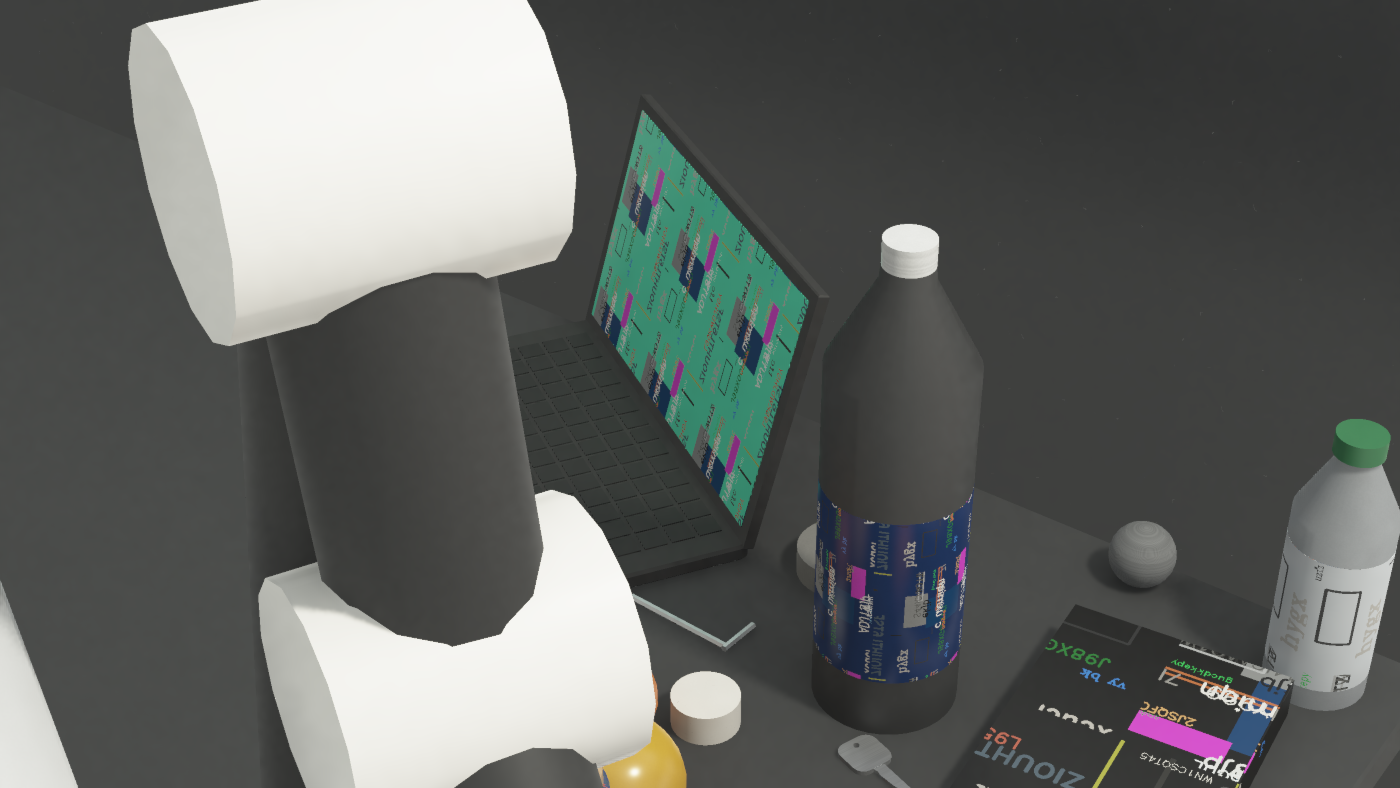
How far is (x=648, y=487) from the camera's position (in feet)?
4.78

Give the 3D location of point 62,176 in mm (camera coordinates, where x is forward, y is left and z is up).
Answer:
(1855, 547, 187)

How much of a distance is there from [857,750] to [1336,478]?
31.4 centimetres

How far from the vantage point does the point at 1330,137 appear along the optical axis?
1.48 m

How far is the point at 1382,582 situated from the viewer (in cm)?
124.5

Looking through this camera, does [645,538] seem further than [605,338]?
No

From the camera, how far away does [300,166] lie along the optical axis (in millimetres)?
596

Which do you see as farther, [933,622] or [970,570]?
[970,570]

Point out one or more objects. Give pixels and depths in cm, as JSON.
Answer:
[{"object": "hex key", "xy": [693, 628], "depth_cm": 134.8}, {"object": "cap", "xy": [705, 708], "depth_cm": 126.2}]

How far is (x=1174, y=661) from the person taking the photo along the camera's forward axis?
4.214 ft

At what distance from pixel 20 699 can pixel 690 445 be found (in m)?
0.81

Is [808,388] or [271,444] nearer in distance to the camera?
[271,444]

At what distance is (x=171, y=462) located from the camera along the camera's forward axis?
59.22 inches

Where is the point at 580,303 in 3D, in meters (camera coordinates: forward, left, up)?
(2.038, 0.113, 0.085)

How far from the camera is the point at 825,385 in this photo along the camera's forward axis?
1176mm

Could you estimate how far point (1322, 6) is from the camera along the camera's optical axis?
4.728 ft

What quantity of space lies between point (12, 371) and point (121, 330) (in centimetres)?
8.9

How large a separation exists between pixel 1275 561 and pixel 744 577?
19.72 inches
